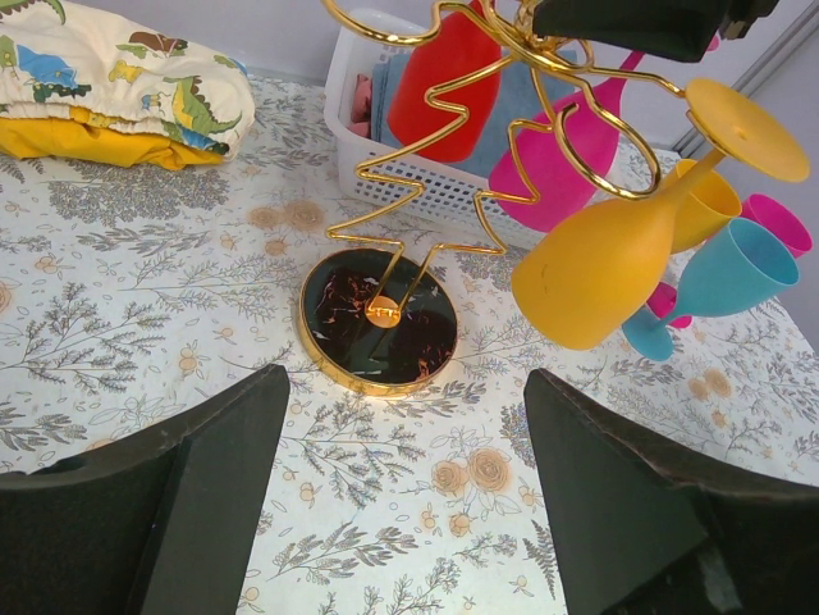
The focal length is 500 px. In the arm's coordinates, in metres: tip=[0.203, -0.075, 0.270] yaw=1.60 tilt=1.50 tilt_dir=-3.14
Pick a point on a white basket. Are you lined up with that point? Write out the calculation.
White basket: pixel (444, 204)
Where the gripper would land, going straight down: (283, 544)
Gap right in the image ≈ 0.119 m
Gap up in the image ≈ 0.346 m
Image right, in the arm's axes = (cos(yaw), sin(yaw)) = (cos(1.60), sin(1.60)) = (-0.029, 1.000)
Image up, in the arm's axes = (-sin(yaw), cos(yaw)) = (-1.000, -0.029)
Move = gap right × image right + gap up × image up = 0.119 × (-0.029, 1.000) + 0.346 × (-1.000, -0.029) = (-0.349, 0.109) m
Target = tip + move = (0.203, -0.075) + (-0.349, 0.109) = (-0.146, 0.034) m
Length of the move = √((-0.349)² + 0.109²) = 0.366 m
Lined up (within 0.02 m)? 0.366 ≥ 0.02, so no
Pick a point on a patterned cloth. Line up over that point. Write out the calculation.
Patterned cloth: pixel (149, 282)
Where the gripper would land, going straight down: (283, 544)
Gap right in the image ≈ -0.143 m
Gap up in the image ≈ 0.197 m
Image right, in the arm's axes = (cos(yaw), sin(yaw)) = (cos(1.60), sin(1.60)) = (-0.029, 1.000)
Image up, in the arm's axes = (-sin(yaw), cos(yaw)) = (-1.000, -0.029)
Move = gap right × image right + gap up × image up = -0.143 × (-0.029, 1.000) + 0.197 × (-1.000, -0.029) = (-0.193, -0.149) m
Target = tip + move = (0.203, -0.075) + (-0.193, -0.149) = (0.010, -0.224) m
Length of the move = √((-0.193)² + (-0.149)²) = 0.244 m
Lined up to begin with (within 0.02 m)? 0.244 ≥ 0.02, so no
